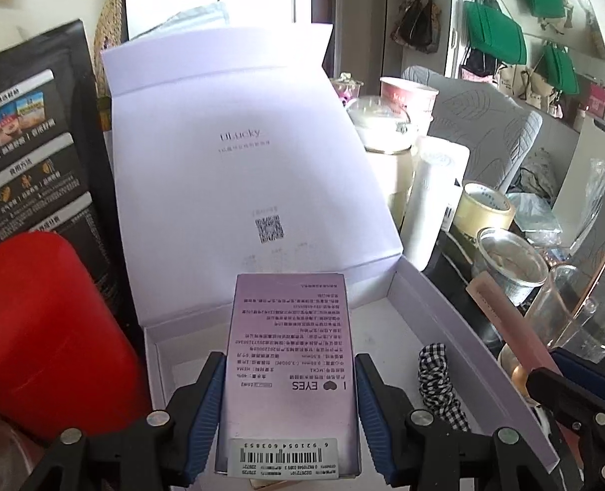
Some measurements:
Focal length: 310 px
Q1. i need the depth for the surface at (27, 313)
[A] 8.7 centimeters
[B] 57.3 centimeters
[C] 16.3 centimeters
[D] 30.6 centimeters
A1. A

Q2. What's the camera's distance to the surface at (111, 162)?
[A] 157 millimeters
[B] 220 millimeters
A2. B

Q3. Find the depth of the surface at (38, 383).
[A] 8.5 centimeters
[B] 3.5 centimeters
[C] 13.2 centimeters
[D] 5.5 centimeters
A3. A

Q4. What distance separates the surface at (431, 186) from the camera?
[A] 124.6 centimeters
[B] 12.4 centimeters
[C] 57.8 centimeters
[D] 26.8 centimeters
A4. D

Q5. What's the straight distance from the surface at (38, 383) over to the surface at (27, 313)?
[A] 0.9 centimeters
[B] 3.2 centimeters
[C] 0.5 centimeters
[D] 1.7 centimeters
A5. B

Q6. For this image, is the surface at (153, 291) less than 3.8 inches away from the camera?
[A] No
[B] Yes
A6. A

